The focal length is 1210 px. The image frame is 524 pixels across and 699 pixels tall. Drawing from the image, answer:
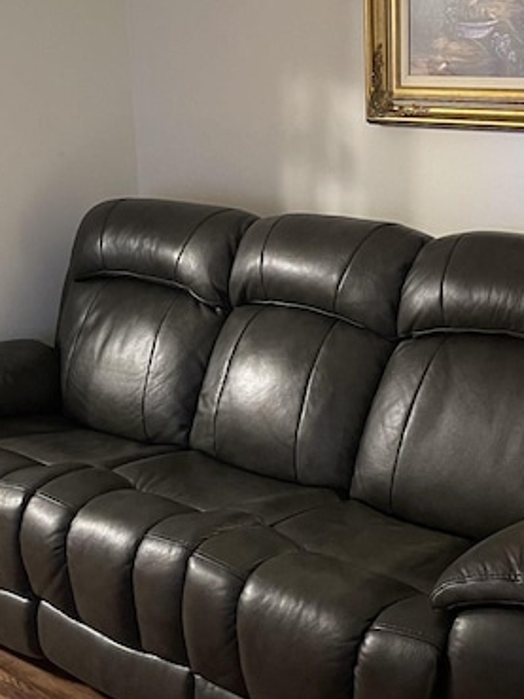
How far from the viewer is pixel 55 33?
395 centimetres

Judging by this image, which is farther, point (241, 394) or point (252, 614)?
point (241, 394)

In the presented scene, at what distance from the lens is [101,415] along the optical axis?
3.54m

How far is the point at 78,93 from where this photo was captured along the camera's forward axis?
4032 mm

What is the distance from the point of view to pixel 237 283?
3356 millimetres

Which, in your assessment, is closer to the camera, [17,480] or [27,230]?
[17,480]

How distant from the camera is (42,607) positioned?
2957 millimetres

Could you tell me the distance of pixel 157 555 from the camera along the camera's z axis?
8.54 ft

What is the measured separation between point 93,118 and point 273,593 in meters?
2.19

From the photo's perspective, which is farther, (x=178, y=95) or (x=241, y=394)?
(x=178, y=95)

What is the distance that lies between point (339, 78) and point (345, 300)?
0.76 m

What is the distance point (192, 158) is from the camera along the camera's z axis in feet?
13.1

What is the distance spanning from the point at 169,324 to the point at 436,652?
1.58 meters

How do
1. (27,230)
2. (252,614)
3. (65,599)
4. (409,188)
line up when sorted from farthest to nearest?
(27,230), (409,188), (65,599), (252,614)

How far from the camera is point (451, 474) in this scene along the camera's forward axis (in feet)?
8.94

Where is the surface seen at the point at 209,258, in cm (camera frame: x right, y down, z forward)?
(-15, -26, 344)

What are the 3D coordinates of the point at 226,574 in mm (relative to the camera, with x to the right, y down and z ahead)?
(-74, 461, 2467)

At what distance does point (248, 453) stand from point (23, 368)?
2.79 feet

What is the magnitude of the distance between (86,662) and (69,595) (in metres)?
0.17

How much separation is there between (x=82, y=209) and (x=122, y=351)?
782mm

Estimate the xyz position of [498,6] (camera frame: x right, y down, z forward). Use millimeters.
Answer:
(586, -847, 3041)

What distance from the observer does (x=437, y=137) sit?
3271 millimetres

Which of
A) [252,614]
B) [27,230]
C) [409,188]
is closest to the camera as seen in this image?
[252,614]
